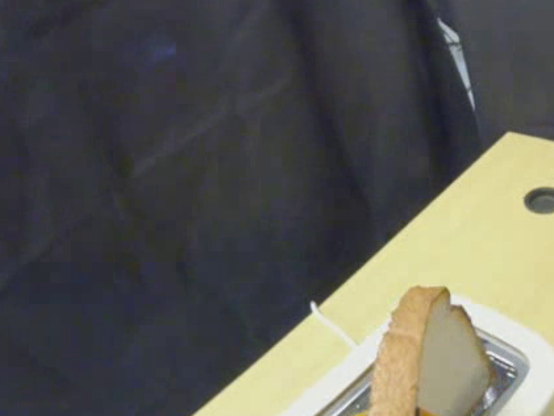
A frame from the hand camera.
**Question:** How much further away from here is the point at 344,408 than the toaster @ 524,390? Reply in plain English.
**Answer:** 4.9 cm.

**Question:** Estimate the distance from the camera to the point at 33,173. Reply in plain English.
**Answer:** The point at 33,173 sits about 55.9 cm away.

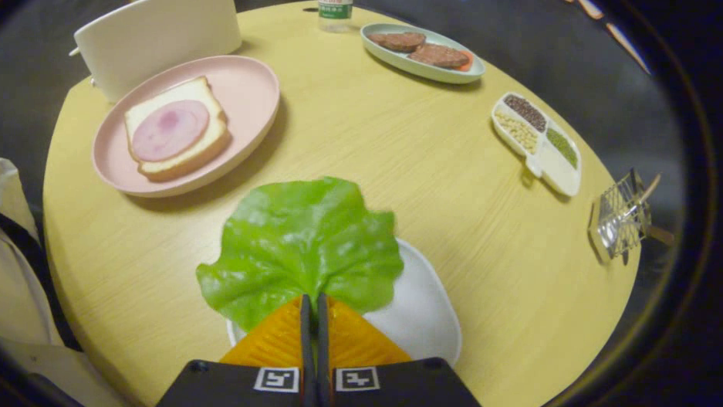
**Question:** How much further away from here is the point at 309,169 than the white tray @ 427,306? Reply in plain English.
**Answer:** 4.9 cm.

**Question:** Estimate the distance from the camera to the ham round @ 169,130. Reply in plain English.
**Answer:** The ham round @ 169,130 sits about 16.9 cm away.

